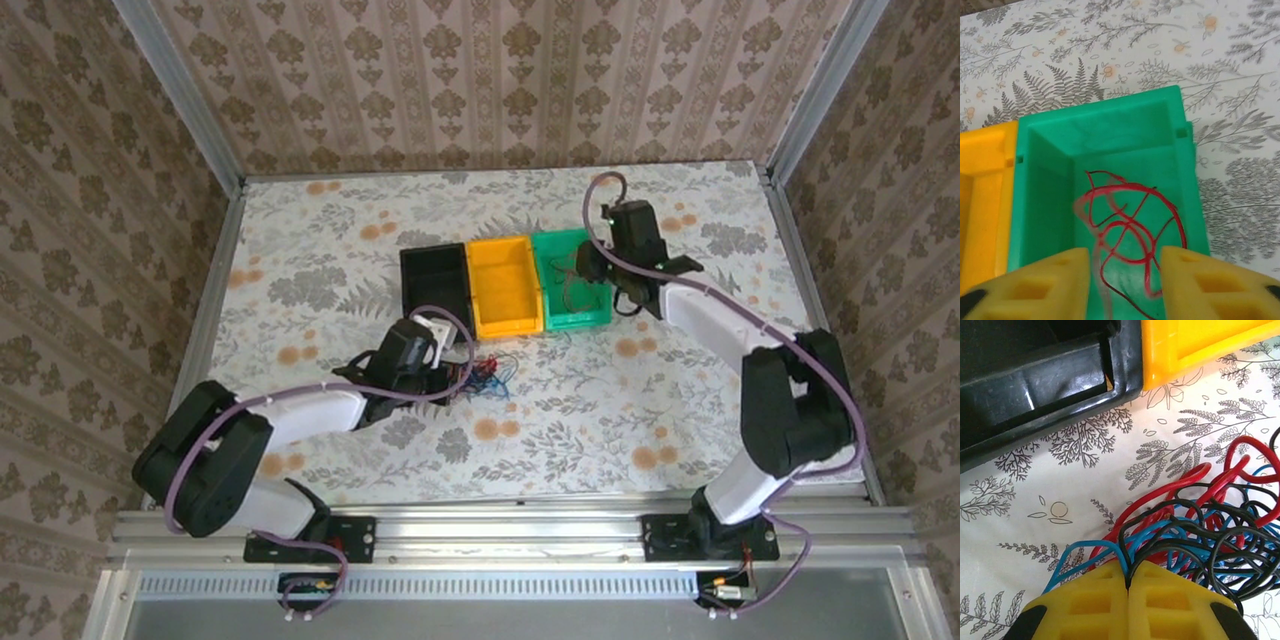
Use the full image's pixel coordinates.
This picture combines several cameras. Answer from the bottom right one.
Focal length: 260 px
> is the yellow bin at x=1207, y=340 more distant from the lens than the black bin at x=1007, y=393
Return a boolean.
True
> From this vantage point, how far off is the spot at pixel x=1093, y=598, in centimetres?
7 centimetres.
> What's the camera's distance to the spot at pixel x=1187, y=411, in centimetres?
15 centimetres.
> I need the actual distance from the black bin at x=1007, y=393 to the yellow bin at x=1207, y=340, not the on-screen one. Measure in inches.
3 inches.
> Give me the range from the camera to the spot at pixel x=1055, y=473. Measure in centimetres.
12 centimetres.
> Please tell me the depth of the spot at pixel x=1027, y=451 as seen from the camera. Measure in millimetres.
119 millimetres.
